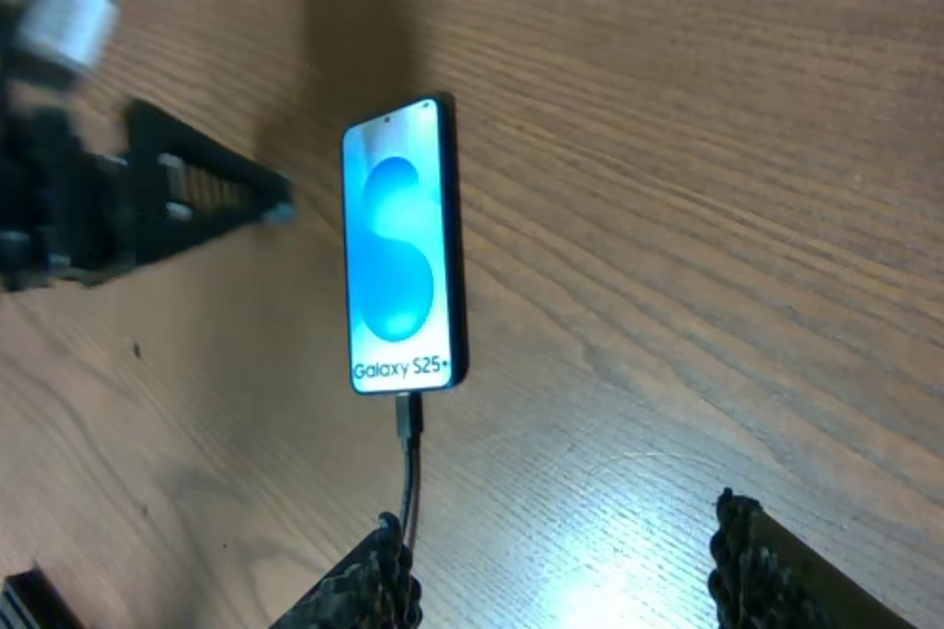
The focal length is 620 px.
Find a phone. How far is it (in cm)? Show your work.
Position in the image: (398, 150)
Opposite edges: (396, 109), (410, 390)
Apparent size = √((410 − 396)² + (390 − 109)²) = 281 px
Real size ≈ 15.4 cm
Depth = focal length × real size ÷ apparent size = 620 × 15.4 ÷ 281 = 34.0 cm
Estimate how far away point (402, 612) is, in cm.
9.5
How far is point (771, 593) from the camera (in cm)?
7.2
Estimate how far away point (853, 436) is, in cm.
23.7
